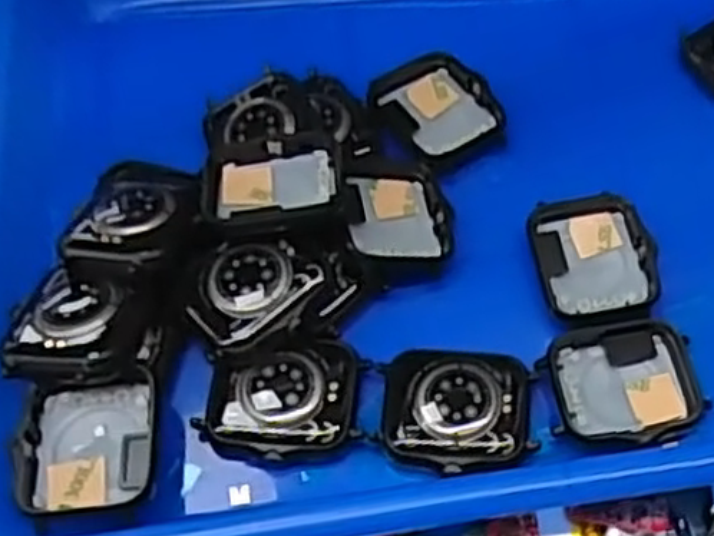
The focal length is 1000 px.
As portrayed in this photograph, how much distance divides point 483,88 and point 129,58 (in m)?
0.122

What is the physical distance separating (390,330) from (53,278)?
9.9cm

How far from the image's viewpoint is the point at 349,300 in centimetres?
31.3

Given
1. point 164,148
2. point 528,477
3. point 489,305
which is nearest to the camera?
point 528,477

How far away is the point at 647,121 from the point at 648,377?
9.9 cm

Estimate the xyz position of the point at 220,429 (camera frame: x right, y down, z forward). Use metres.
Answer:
(-0.038, 0.046, 0.289)

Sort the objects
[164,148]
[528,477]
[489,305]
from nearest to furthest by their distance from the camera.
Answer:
[528,477], [489,305], [164,148]

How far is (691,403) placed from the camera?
0.289m

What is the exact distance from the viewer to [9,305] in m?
0.299

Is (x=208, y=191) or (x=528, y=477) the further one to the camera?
(x=208, y=191)

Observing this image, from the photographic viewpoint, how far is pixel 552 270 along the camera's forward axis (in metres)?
0.318

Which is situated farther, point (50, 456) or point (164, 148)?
point (164, 148)

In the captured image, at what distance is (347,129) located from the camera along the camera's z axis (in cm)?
33.9

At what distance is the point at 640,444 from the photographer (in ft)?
0.913

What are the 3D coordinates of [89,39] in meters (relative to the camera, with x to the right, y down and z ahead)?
(-0.090, -0.078, 0.360)

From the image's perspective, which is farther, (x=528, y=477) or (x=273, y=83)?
(x=273, y=83)

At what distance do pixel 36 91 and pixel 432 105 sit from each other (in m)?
0.130

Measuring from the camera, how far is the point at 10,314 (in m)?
0.297

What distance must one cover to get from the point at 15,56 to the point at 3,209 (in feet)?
0.205

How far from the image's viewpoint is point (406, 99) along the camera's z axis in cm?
35.6

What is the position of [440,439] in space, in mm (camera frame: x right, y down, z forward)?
(24, 49, 282)

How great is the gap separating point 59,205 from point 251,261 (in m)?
0.066

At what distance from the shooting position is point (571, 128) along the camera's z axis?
1.128 feet
